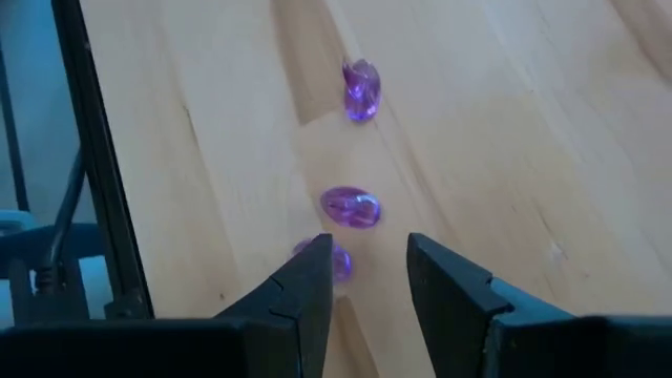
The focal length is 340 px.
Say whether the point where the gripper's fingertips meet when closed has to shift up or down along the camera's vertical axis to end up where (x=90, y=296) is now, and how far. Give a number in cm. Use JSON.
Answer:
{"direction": "down", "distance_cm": 3.0}

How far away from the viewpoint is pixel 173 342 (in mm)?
35

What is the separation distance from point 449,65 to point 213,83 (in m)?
0.108

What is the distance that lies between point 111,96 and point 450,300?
20.3 centimetres

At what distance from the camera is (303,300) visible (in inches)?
2.50

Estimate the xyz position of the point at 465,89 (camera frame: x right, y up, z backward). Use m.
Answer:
(0.045, 0.036, -0.123)

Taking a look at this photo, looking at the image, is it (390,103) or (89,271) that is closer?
(390,103)

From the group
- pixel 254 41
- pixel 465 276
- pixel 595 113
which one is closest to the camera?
pixel 465 276

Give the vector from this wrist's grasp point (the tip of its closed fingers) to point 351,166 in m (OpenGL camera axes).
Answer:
(-0.007, 0.028, -0.026)

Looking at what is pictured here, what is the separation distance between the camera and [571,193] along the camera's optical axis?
4.27 inches

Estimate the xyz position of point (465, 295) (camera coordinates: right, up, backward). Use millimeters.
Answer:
(24, -21, -67)

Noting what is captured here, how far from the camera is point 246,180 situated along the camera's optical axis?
15.1 cm

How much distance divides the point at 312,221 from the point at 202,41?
0.108 meters

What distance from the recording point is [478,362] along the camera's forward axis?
0.063 m

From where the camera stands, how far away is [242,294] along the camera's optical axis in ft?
0.476

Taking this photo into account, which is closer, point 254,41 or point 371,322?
point 371,322

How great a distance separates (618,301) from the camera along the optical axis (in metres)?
0.101

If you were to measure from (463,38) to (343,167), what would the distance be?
6.5 cm

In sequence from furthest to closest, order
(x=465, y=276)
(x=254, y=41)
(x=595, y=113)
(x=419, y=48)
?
(x=254, y=41) → (x=419, y=48) → (x=595, y=113) → (x=465, y=276)

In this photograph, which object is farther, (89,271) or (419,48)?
(89,271)

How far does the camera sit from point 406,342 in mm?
121

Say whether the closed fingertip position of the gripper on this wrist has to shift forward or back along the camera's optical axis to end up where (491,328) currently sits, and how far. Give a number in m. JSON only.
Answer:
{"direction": "back", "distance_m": 0.051}

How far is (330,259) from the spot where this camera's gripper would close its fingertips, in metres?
0.025

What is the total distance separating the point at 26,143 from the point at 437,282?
221.2 cm

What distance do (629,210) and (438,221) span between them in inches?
2.23

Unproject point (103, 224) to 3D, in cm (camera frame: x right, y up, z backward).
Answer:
(-12.4, -1.8, -17.5)

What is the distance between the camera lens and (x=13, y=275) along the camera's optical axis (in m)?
0.136
